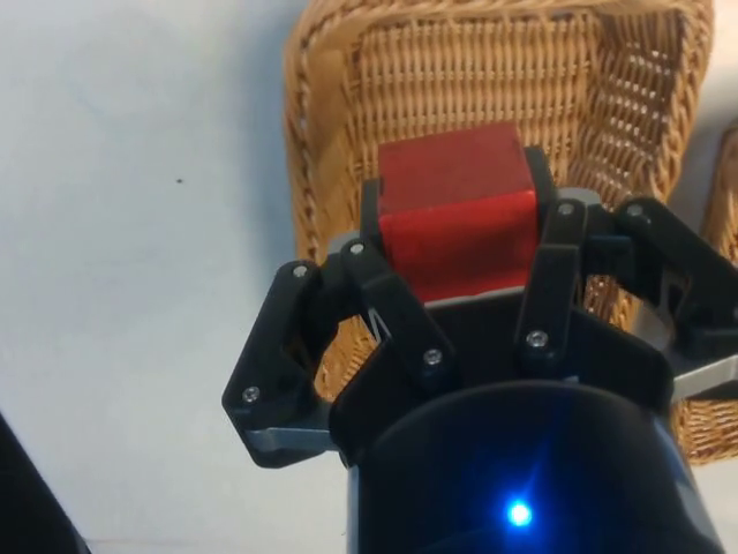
> Give the pixel coordinates of a red cube. It may not be in the frame, in which case answer "N/A".
458,208
> Taking 200mm as the threshold, is point 19,77 beyond it from the camera? True or false?
true
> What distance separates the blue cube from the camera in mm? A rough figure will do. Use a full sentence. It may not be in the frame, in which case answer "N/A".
N/A
> Is distance camera to point 608,316 smaller than 630mm? True or false?
true
